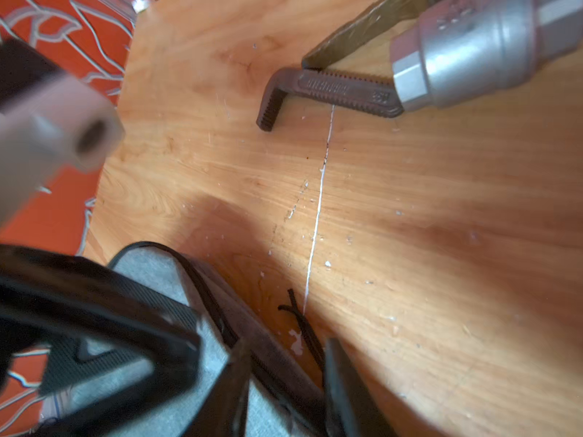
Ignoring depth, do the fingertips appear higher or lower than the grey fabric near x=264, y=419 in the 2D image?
Higher.
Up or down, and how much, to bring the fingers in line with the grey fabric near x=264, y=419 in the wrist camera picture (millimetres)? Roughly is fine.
down by 73
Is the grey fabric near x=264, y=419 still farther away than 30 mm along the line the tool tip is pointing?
No.
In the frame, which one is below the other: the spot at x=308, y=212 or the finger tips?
The finger tips.
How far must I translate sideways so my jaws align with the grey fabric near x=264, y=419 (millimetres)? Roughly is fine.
left by 13
